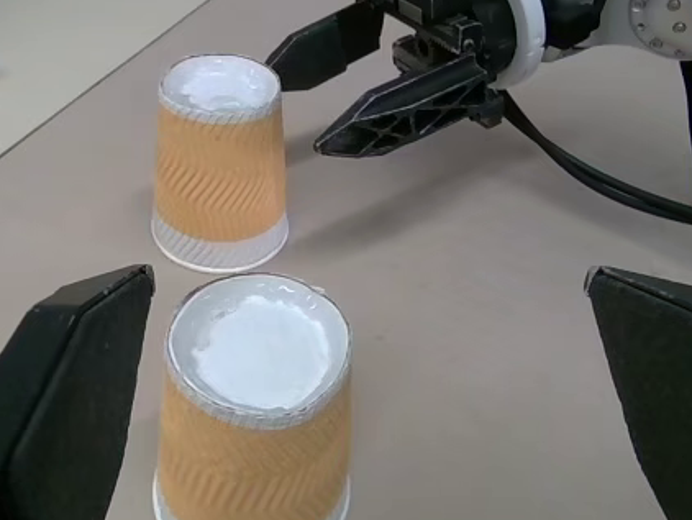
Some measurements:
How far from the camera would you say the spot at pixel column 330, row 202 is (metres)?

Roughly 0.363 m

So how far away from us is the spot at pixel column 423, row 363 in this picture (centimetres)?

Roughly 28.8 cm

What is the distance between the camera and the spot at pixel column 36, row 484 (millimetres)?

Roughly 62 mm

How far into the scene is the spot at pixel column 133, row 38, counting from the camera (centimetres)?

Roughly 48.2 cm

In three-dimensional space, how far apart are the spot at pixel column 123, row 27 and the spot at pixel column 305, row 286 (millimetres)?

Roughly 385 mm

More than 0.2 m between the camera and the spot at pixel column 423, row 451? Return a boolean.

True

